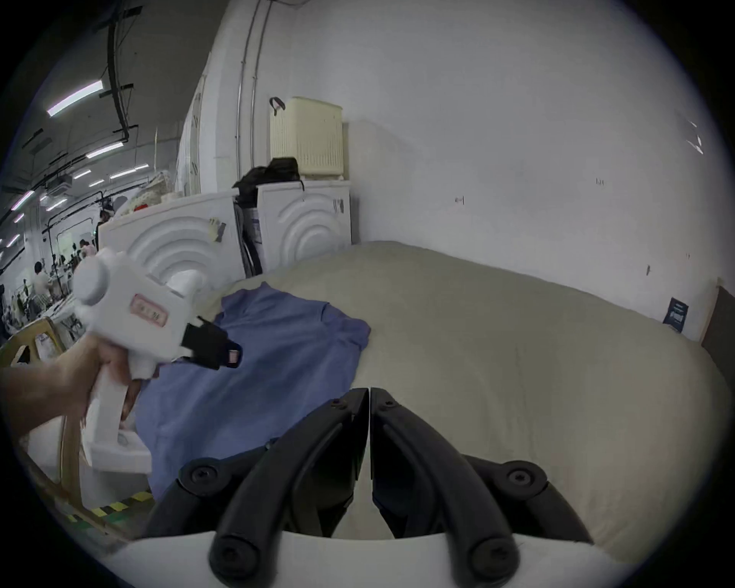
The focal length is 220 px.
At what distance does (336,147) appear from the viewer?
1.063 metres

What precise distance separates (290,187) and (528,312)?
3.213 feet

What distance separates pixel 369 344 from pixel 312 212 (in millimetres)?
804

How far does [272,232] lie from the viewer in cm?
83.2

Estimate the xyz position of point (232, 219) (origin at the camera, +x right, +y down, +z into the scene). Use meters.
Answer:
(-0.510, -0.283, 0.692)

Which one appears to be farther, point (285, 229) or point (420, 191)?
point (420, 191)

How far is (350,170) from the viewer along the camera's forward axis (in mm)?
1216

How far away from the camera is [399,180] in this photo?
1.040m

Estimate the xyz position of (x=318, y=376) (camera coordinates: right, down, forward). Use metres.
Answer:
(-0.075, 0.124, 0.309)

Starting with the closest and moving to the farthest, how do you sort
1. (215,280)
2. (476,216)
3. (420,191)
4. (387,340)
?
(387,340)
(215,280)
(476,216)
(420,191)

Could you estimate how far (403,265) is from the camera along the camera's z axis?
2.563 feet

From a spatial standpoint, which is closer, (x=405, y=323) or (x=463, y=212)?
(x=405, y=323)

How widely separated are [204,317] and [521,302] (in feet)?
2.816

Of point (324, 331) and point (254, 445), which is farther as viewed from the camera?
point (324, 331)

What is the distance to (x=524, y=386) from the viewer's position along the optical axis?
10.24 inches

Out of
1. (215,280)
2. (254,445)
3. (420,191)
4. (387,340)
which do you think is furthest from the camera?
(420,191)

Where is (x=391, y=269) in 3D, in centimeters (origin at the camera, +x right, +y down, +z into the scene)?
(8.1, -8.7, 74.3)

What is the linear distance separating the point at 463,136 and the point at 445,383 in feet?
3.299

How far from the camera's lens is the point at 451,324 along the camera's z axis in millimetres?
426

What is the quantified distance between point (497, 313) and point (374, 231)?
95.0 centimetres

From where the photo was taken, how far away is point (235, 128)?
111.7 centimetres

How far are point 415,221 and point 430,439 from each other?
1123 millimetres

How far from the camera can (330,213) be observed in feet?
3.478
